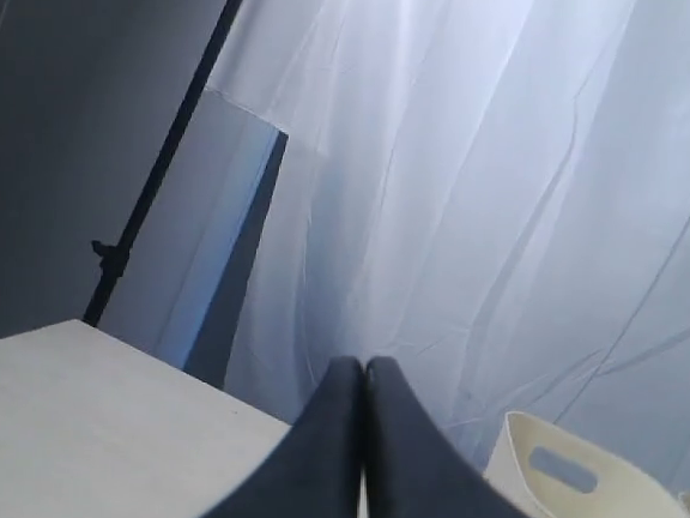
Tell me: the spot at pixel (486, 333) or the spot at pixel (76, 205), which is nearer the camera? The spot at pixel (486, 333).
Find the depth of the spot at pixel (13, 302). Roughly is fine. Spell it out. One hundred twenty-two centimetres.
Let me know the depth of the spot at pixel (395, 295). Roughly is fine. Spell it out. Eighty-five centimetres.
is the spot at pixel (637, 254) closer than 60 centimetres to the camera No.
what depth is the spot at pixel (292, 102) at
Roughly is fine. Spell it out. Ninety-one centimetres.
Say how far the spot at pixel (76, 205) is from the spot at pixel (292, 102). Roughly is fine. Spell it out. Fifty-three centimetres.
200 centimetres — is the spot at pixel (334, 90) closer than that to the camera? Yes.
